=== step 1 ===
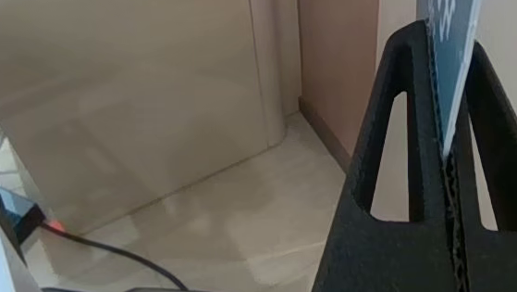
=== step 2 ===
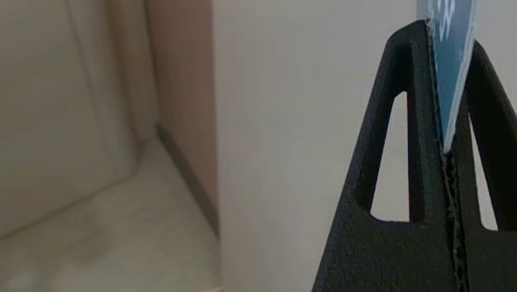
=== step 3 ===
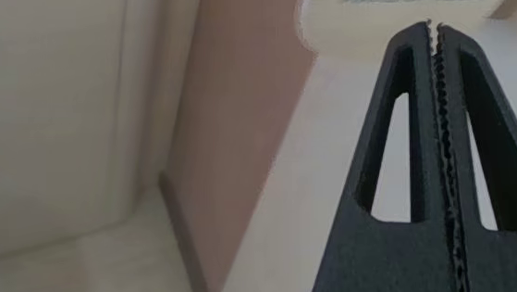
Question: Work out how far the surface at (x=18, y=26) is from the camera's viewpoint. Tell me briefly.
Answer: Somewhere near 67.0 cm.

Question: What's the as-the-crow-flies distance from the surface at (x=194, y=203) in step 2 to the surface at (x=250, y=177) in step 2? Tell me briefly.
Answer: The distance is about 48.8 cm.

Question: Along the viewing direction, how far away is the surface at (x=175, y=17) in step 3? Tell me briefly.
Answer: 81.4 cm from the camera.

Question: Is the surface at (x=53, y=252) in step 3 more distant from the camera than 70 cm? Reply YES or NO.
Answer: YES

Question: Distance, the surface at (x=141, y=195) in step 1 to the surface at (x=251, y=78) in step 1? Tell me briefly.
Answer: I get 28.6 cm.

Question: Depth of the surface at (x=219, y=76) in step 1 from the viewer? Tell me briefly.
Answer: Depth: 103.4 cm.

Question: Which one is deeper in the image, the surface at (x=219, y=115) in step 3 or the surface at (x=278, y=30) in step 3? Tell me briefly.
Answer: The surface at (x=219, y=115) in step 3 is further.

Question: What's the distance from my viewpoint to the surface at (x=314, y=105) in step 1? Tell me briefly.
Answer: Looks like 119.2 cm.

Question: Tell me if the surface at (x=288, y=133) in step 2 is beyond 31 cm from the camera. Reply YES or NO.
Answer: YES

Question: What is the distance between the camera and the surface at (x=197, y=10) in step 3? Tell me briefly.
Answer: Depth: 84.3 cm.

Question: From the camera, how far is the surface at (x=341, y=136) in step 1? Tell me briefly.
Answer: Close to 111.5 cm.

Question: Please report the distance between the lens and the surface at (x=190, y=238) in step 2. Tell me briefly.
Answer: 105.4 cm, roughly.

